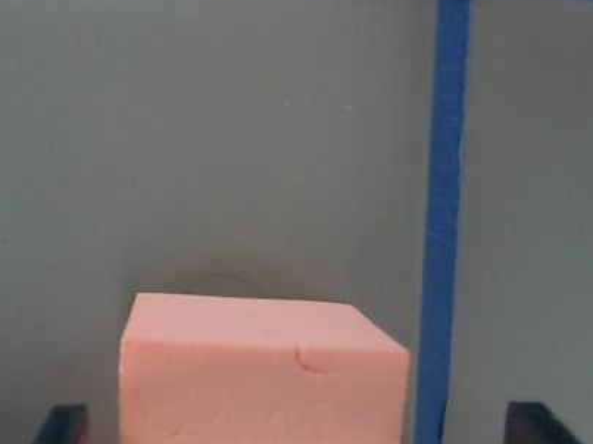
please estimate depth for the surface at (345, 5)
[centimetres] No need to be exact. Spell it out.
Twenty centimetres.
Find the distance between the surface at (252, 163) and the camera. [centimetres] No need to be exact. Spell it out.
Twenty centimetres.
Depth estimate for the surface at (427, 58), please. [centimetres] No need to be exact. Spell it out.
Twenty centimetres.
